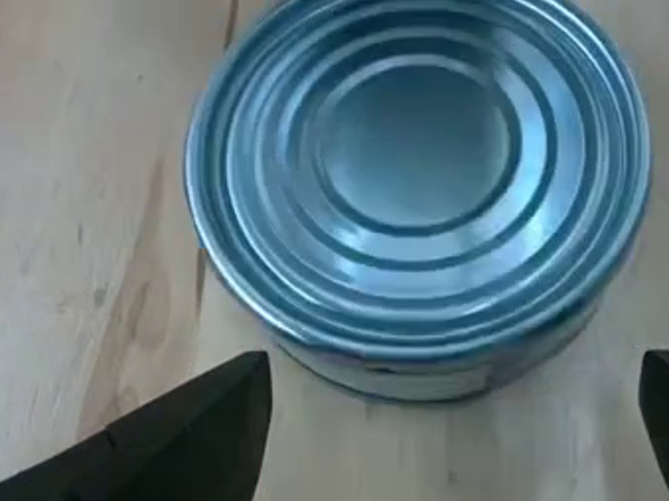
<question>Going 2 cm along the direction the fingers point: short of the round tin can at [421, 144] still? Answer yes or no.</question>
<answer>no</answer>
